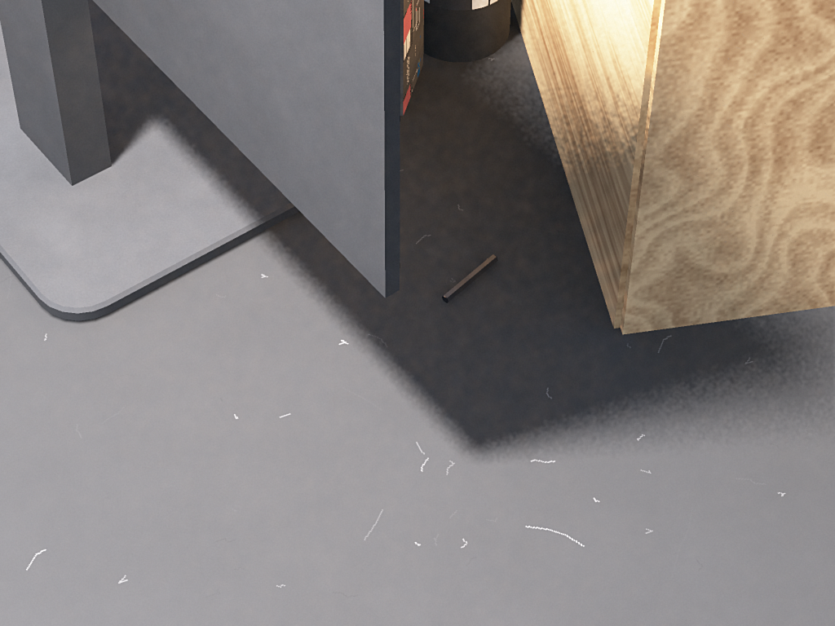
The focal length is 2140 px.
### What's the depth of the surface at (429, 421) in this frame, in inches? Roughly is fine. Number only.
42

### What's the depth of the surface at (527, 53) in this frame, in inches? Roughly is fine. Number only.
49

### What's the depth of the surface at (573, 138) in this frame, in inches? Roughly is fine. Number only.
45

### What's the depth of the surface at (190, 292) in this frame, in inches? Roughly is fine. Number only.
44

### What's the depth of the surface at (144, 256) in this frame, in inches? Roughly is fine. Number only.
44

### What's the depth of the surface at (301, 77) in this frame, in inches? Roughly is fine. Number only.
36

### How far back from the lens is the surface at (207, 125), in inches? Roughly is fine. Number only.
47

